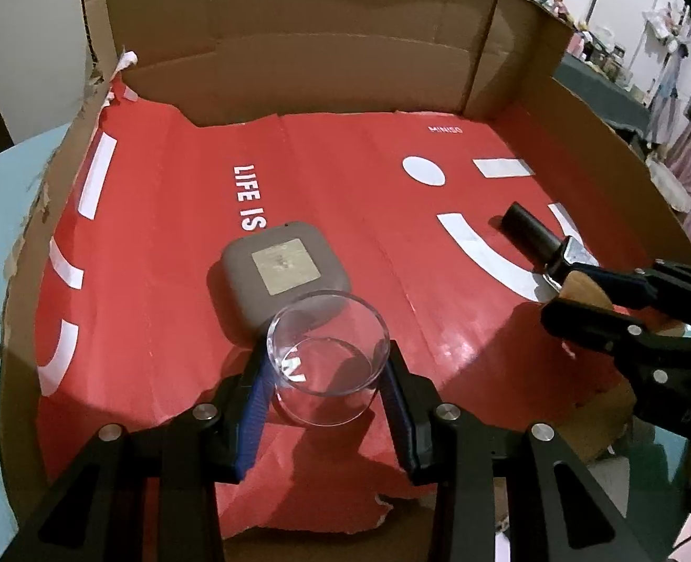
Operator: camera distance: the point at (415, 213) less than the point at (258, 401)? Format: JSON
Robot: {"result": false}
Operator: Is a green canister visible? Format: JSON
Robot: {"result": false}
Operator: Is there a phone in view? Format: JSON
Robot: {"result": false}
Operator: What's the camera's distance to the grey rounded case, in centimeters? Round it. Format: JSON
Robot: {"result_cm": 13}
